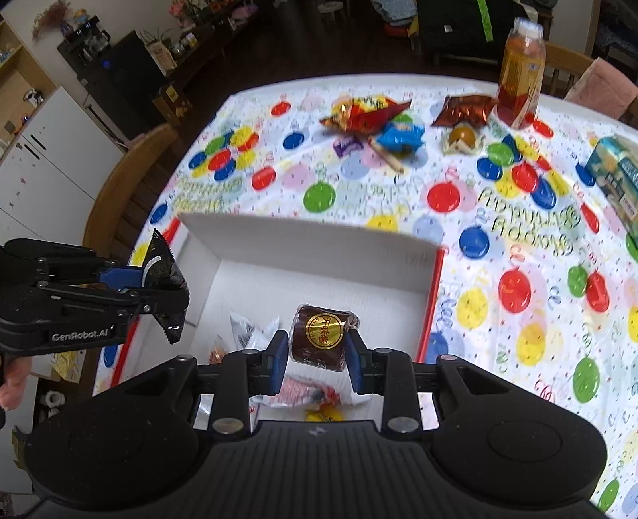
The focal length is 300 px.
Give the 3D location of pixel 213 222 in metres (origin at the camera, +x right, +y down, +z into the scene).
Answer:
(-0.110, -0.047, 0.306)

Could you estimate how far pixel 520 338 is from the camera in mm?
261

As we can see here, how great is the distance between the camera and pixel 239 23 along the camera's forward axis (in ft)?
8.350

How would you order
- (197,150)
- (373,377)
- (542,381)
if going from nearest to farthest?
(373,377), (542,381), (197,150)

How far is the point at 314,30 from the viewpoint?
224.6 cm

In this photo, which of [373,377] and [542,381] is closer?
[373,377]

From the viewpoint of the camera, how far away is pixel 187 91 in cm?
225.2

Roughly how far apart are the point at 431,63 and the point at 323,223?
2.053m

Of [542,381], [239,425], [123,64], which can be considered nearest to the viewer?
[239,425]

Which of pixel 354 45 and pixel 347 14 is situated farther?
pixel 347 14

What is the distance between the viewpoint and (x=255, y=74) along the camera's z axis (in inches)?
80.69

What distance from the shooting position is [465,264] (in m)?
0.312

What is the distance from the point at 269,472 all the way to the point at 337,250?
0.818 ft

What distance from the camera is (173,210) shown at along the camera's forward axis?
1.566ft

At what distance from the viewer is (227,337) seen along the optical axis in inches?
13.82

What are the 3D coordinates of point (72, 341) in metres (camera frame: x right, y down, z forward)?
(-0.124, 0.038, 0.111)

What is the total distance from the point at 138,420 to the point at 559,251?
0.418 metres

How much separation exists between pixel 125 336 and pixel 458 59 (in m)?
2.140

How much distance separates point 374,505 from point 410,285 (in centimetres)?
28.3

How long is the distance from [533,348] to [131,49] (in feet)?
8.580

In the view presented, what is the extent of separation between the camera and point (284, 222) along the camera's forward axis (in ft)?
0.886

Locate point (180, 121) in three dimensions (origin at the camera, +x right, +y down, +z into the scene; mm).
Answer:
(-1084, -1157, 2021)

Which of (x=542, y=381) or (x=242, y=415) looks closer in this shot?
(x=242, y=415)
